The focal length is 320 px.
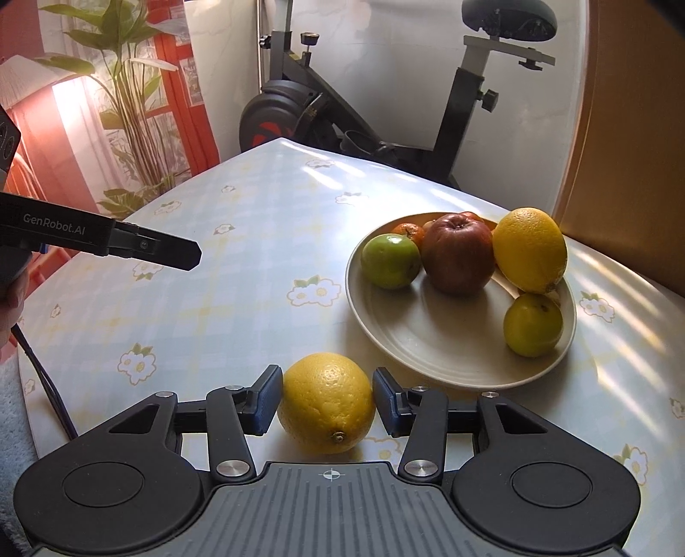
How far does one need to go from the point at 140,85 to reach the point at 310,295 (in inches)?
29.37

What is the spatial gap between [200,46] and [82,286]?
3.538ft

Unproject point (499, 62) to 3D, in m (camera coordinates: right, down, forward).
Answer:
(0.499, -0.690, 0.638)

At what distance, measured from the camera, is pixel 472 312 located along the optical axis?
24.3 cm

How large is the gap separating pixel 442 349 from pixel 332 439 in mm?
129

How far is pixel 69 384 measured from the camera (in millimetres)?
226

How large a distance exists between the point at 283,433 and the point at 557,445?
0.172 meters

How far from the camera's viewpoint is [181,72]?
24.56 inches

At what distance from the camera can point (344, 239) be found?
33.2 centimetres

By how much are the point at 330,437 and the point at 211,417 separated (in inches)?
2.45

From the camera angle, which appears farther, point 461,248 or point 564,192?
point 564,192

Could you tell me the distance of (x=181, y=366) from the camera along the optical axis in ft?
0.777

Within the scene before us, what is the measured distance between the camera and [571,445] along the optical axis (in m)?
0.052

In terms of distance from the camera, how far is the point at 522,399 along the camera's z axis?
18.9 centimetres

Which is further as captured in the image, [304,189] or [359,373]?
[304,189]

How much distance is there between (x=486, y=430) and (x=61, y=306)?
453mm

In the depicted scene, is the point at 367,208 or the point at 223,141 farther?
the point at 223,141

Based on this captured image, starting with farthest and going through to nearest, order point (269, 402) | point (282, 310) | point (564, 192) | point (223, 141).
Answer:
point (223, 141) → point (564, 192) → point (282, 310) → point (269, 402)

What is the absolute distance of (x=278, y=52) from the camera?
0.761 metres

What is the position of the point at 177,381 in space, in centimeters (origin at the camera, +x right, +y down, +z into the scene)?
(-11.9, 6.5, 22.7)

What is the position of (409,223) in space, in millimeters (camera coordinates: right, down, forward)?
(75, -70, 285)

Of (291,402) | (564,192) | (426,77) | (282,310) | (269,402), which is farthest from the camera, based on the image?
(426,77)

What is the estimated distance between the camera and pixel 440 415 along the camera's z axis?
3.16 inches
